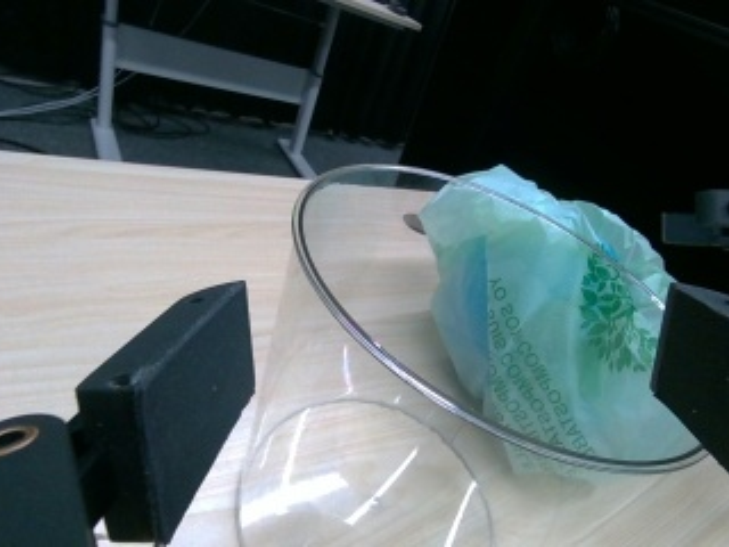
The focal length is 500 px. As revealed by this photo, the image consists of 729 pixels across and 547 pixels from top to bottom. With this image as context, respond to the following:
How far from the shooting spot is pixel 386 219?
0.696ft

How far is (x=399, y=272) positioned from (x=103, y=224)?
0.269 meters

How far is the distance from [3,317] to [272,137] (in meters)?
2.300

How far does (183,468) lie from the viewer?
73 millimetres

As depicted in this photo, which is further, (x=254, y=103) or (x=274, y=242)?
(x=254, y=103)

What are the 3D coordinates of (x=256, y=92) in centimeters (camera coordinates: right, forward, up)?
(-43.6, 206.1, 73.9)

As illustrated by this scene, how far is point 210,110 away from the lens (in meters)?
2.445

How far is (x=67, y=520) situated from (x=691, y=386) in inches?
3.75

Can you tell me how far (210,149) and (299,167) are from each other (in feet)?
1.233

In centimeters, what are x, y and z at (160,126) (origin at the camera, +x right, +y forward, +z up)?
(-85.5, 216.9, 62.2)

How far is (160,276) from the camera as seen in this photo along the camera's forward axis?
0.359 m

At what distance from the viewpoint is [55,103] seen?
198.1 cm

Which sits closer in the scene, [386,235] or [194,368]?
[194,368]

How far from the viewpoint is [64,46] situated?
2.033 m

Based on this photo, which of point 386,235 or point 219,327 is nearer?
point 219,327

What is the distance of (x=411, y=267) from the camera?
0.725 feet

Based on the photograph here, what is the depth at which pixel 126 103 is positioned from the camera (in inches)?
88.02

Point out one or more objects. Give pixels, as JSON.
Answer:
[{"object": "pale green plastic bag", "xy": [543, 308]}]
